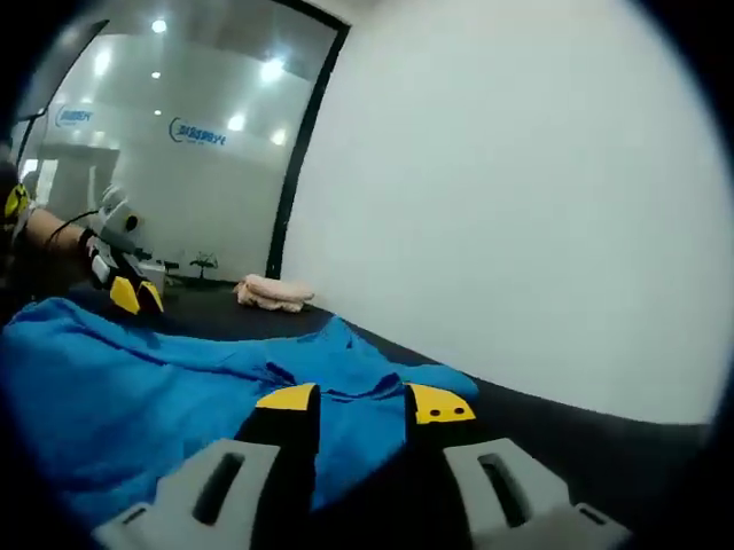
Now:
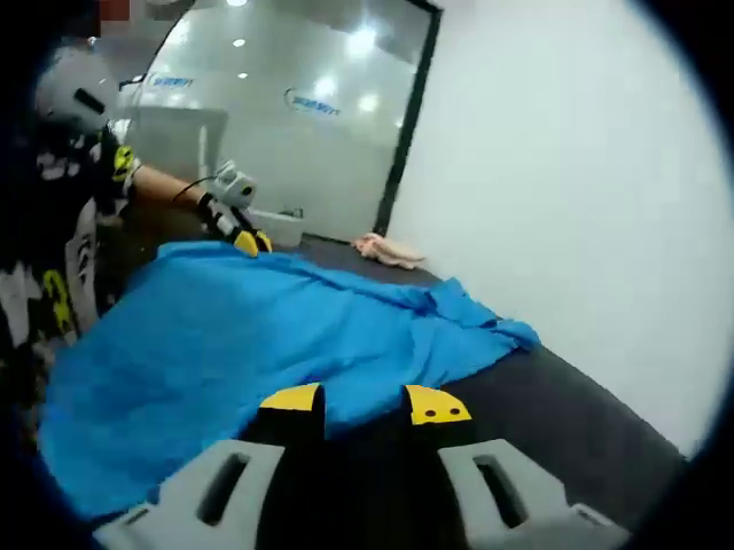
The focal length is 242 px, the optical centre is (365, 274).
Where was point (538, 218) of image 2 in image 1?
[446, 223]
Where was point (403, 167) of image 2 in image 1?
[293, 195]
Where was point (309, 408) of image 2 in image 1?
on the gripper
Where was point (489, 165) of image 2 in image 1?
[381, 173]
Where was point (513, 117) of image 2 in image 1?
[408, 114]
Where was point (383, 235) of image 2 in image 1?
[278, 274]
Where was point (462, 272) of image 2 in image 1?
[361, 306]
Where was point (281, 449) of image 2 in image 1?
on the gripper
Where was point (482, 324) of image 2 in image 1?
[368, 389]
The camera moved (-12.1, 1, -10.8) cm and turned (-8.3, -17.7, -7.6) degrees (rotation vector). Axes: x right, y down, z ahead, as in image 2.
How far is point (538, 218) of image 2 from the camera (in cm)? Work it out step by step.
Match in image 1: (446, 223)
Lens distortion: too large to triangulate
Estimated depth: about 45.1 cm
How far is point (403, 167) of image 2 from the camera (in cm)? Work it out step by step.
Match in image 1: (293, 195)
Lens distortion: too large to triangulate
Estimated depth: about 98.5 cm
